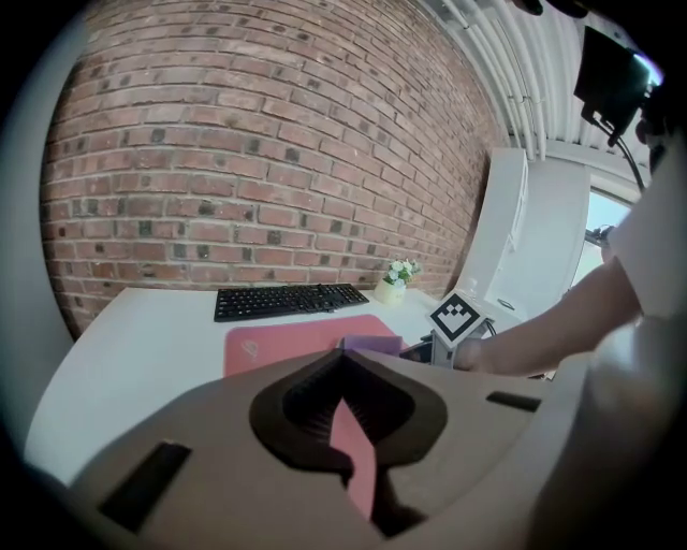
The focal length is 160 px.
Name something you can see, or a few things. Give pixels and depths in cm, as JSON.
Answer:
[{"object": "cloth", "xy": [373, 344], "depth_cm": 30.3}]

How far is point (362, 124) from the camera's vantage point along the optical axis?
41.7 cm

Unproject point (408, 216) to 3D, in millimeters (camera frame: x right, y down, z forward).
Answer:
(301, -259, 681)

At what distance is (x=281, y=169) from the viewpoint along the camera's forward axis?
14.88 inches

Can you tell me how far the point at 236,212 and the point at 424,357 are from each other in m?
0.517

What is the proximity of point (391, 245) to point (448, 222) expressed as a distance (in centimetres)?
51.7

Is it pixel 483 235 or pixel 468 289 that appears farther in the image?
pixel 483 235

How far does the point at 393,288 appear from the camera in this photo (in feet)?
1.911

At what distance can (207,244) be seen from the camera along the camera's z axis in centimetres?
35.5

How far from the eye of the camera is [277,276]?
494mm

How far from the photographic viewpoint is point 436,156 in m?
0.625

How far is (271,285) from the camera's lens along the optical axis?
493 millimetres

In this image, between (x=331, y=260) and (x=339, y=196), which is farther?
(x=331, y=260)

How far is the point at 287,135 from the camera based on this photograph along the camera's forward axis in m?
0.343

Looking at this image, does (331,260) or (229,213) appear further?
(331,260)

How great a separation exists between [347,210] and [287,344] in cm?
44.0

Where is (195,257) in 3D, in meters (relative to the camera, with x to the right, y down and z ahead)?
(-0.394, -0.044, 0.349)

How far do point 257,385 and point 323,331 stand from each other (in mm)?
325
